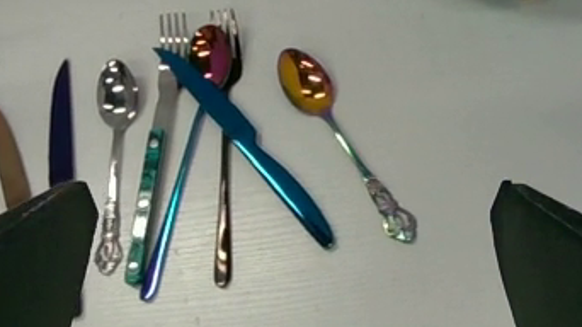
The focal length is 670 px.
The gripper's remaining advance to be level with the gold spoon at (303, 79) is 25.1 centimetres.
